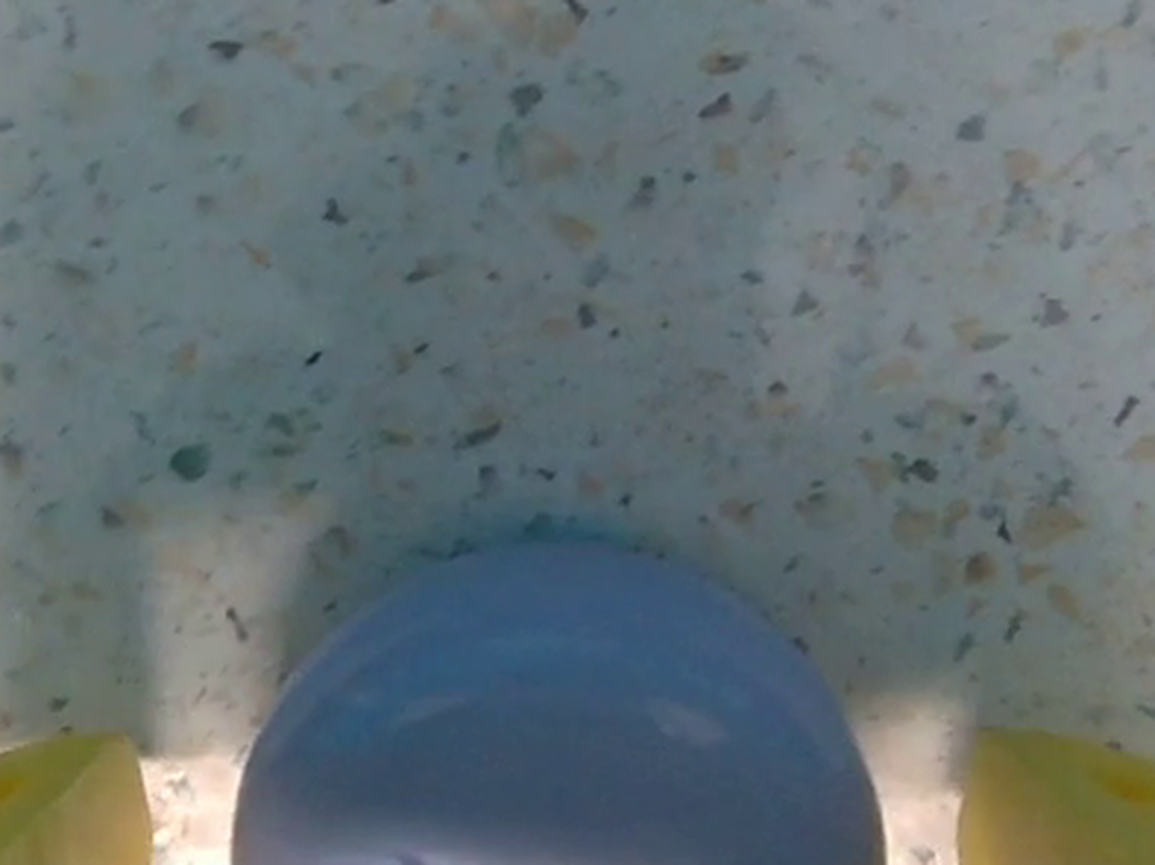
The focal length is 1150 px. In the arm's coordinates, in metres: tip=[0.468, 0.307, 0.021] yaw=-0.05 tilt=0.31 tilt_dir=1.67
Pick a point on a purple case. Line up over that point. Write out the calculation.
Purple case: pixel (561, 863)
Spot straight below the gripper: (551, 790)
Error right in the picture ≈ 0.002 m
Error up in the picture ≈ 0.003 m
Picture right, in the arm's axes = (cos(yaw), sin(yaw)) = (cos(-0.05), sin(-0.05)) = (0.999, -0.050)
Picture up, in the arm's axes = (-sin(yaw), cos(yaw)) = (0.050, 0.999)
Move = error right × picture right + error up × picture up = 0.002 × (0.999, -0.050) + 0.003 × (0.050, 0.999) = (0.002, 0.003) m
Target = tip + move = (0.468, 0.307) + (0.002, 0.003) = (0.470, 0.310) m
Length of the move = √(0.002² + 0.003²) = 0.004 m
Lined up before the move (within 0.02 m)? 0.004 < 0.02, so yes
